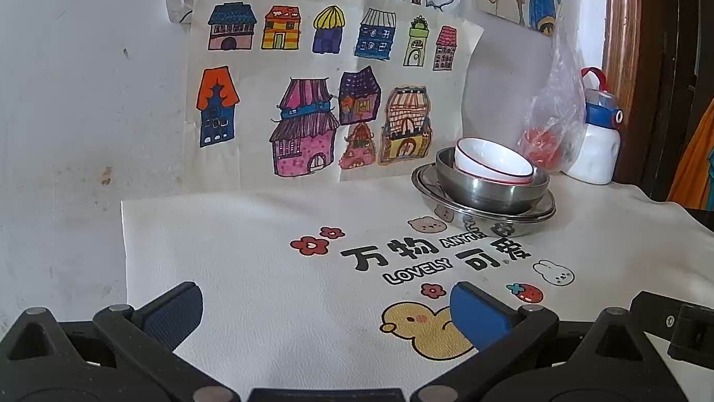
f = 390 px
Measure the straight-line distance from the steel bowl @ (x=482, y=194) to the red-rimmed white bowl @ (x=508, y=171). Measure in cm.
Approx. 5.4 cm.
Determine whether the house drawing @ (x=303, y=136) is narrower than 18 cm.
Yes.
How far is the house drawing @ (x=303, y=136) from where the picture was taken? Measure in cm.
Approx. 42.6 cm.
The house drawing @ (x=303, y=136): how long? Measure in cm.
Approx. 10.9 cm.
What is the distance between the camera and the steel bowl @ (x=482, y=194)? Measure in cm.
Approx. 34.7 cm.
